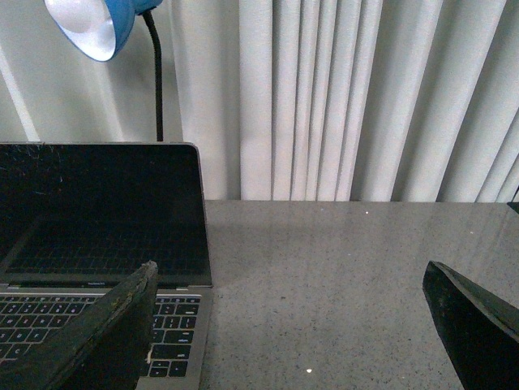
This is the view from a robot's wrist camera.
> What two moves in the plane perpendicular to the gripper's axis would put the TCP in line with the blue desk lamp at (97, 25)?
Left 18.9 cm and up 5.8 cm.
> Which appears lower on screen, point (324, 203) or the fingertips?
The fingertips.
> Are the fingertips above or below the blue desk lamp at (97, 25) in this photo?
Below.
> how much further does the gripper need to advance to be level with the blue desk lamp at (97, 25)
32.6 cm.
